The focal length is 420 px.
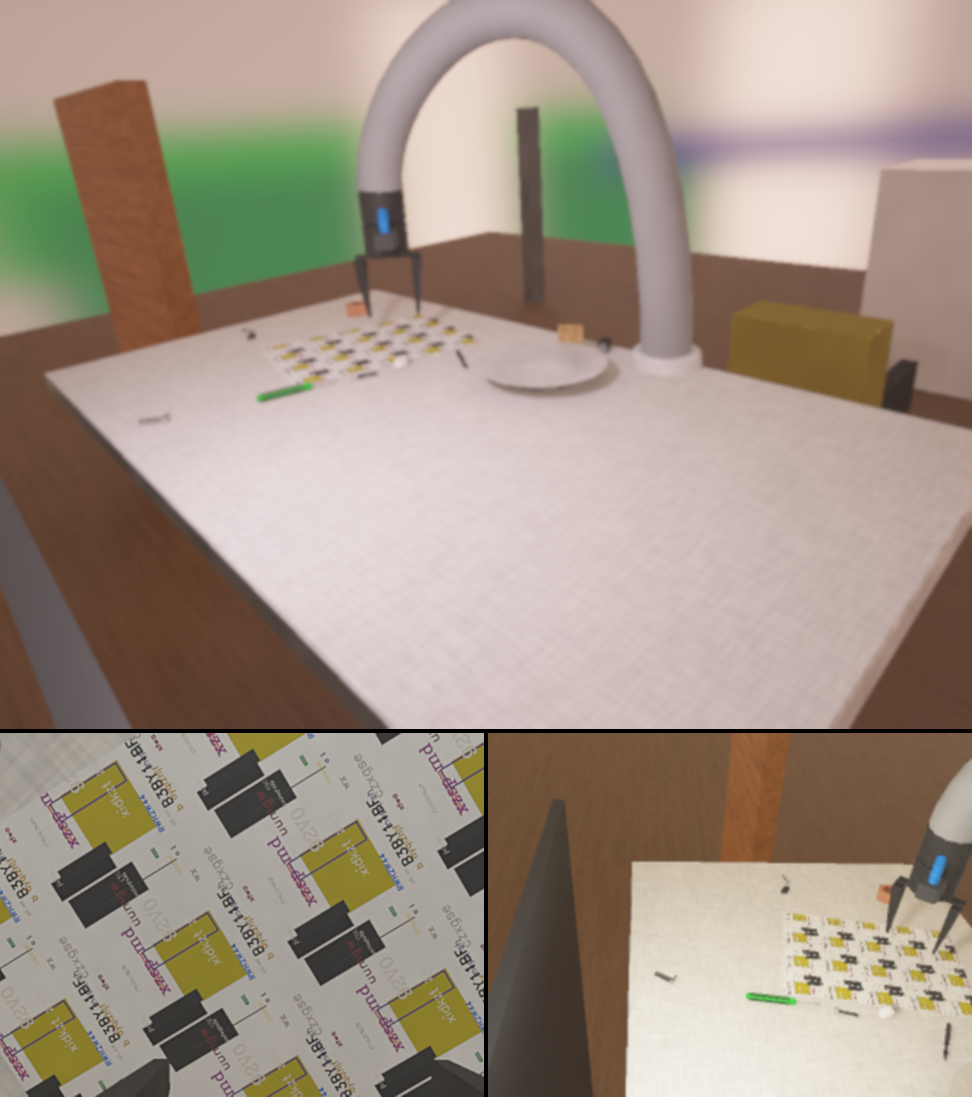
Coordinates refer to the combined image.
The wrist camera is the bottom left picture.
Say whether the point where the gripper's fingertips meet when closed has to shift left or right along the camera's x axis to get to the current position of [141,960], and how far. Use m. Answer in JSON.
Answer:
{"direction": "left", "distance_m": 0.053}

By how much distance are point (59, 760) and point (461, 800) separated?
0.468 feet

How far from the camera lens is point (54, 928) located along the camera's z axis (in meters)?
0.156

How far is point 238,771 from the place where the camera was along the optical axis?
0.490 feet

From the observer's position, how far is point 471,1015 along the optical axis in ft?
0.492

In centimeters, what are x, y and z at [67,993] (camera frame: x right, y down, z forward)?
(-6.3, 2.9, 15.8)

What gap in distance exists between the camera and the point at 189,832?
0.152m

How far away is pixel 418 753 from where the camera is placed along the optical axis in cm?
14.6

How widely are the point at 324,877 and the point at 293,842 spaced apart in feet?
0.056

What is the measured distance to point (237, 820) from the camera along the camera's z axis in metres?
0.150

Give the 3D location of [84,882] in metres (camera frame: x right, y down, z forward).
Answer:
(-0.056, -0.012, 0.155)

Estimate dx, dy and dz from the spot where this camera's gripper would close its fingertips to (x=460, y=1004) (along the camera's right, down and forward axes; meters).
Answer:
(0.062, -0.013, 0.030)

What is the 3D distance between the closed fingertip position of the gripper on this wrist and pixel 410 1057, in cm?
5.5

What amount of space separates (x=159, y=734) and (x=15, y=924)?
8.5cm

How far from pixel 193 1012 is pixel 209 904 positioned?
40 mm

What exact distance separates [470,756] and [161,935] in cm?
12.6

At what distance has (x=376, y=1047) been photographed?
0.501 feet

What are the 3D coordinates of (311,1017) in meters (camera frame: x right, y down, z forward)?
(0.025, 0.037, 0.153)

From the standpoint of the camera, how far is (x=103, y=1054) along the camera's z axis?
0.158m

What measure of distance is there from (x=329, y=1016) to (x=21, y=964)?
0.114 meters

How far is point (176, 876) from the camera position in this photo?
0.501ft
